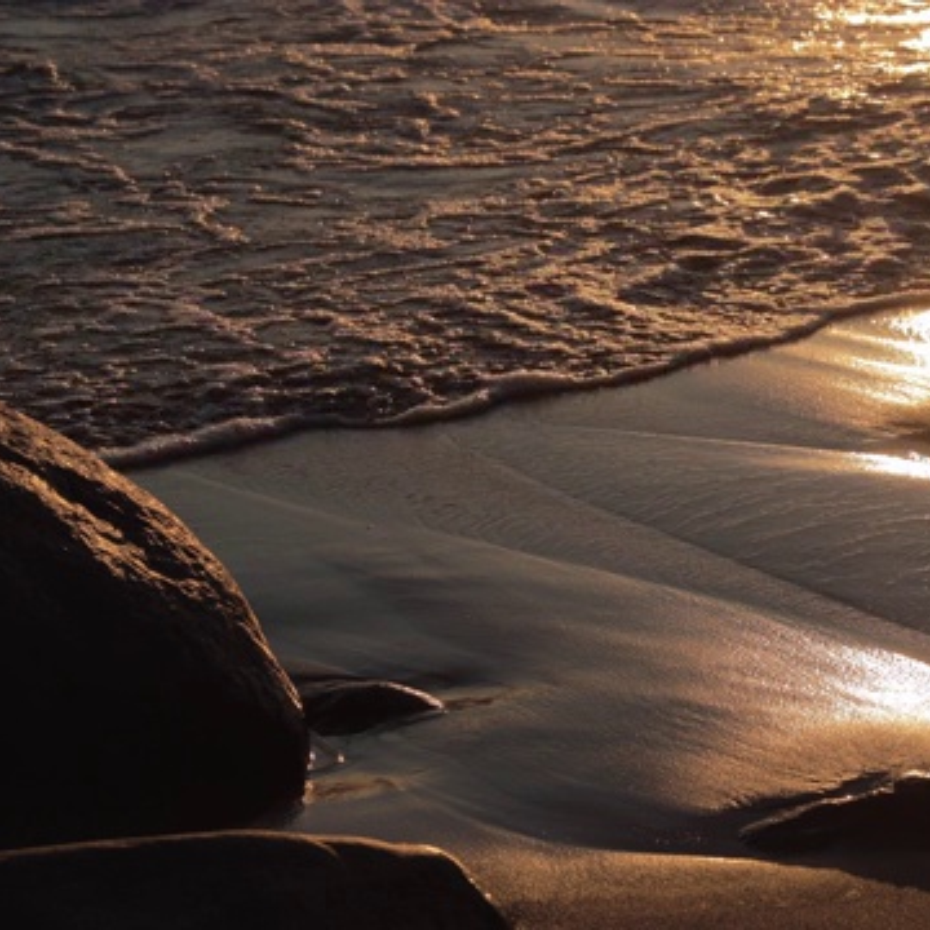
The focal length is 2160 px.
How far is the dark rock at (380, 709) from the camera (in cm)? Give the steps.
Opposite edges: (300, 703), (446, 708)
Actual span ≈ 25.1 cm
Apparent span = √((446 - 300)² + (708 - 703)²) = 146 px
Distance from the camera = focal length · actual span / apparent span = 2160 · 25.1 / 146 = 371.3 cm
